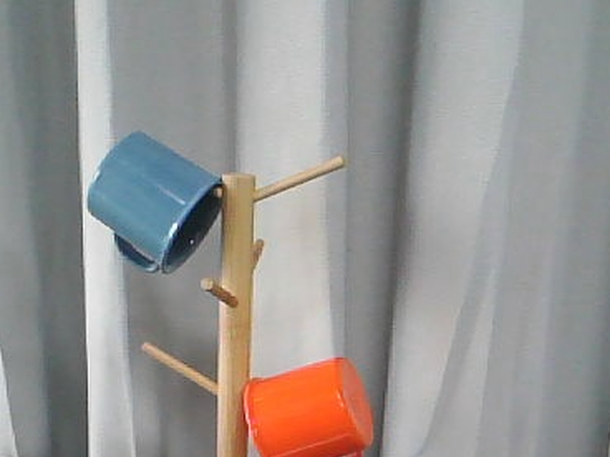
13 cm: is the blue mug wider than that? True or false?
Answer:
False.
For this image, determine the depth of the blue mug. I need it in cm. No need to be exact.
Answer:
Approx. 52 cm.
